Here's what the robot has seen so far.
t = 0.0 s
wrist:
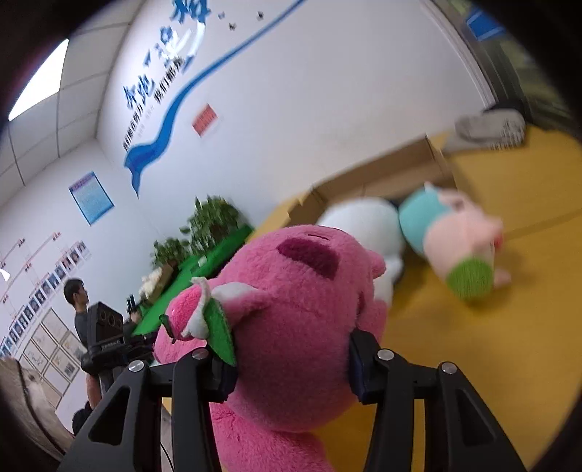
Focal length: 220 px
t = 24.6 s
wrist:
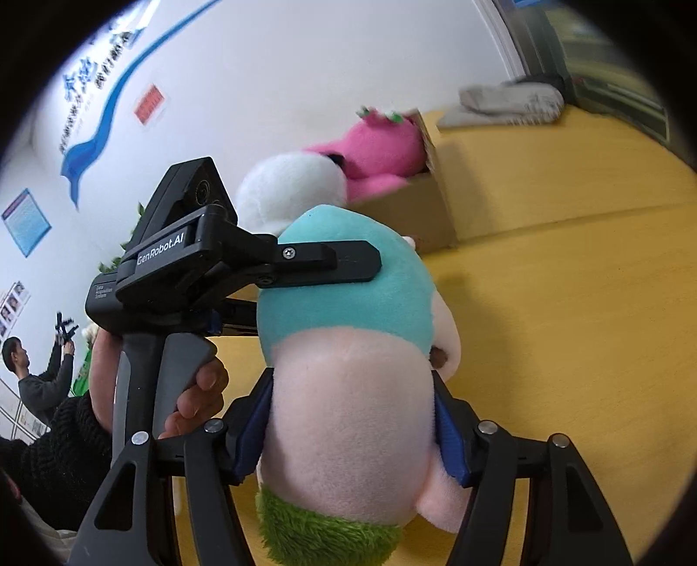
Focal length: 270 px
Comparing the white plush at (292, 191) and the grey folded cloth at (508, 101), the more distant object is the grey folded cloth.
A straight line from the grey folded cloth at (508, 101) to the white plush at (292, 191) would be 54.0 cm long.
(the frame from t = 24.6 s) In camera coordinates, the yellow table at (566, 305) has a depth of 15.2 cm.
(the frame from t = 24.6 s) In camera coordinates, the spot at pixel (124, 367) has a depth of 11.8 cm.
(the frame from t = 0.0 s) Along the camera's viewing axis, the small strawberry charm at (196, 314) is 8.1 cm out.
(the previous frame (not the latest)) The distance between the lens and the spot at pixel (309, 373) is 8.4 cm.
